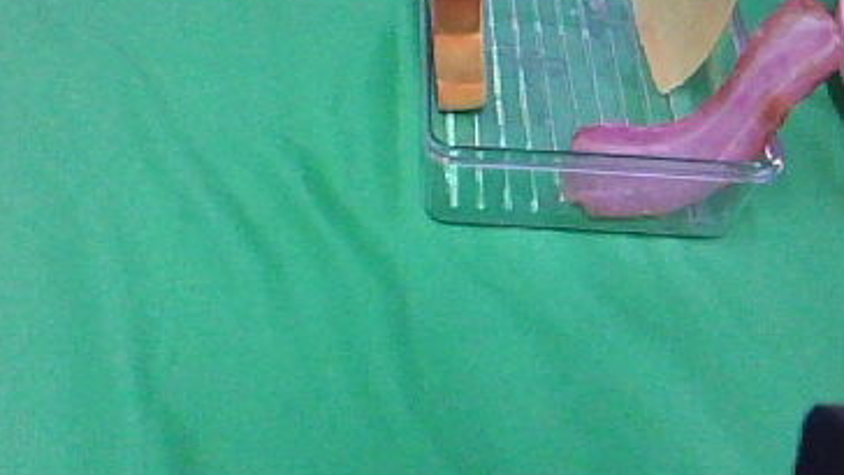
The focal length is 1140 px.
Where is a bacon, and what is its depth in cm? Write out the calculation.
Position in the image: (798, 47)
Opposite edges: (580, 203), (843, 38)
Apparent size = sqrt((843 - 580)^2 + (203 - 38)^2) = 310 px
Physical size ≈ 11.2 cm
Depth = focal length * physical size / apparent size = 1140 * 11.2 / 310 = 41.2 cm
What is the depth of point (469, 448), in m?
0.399
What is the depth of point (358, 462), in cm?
39.3
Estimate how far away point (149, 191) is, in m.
0.467
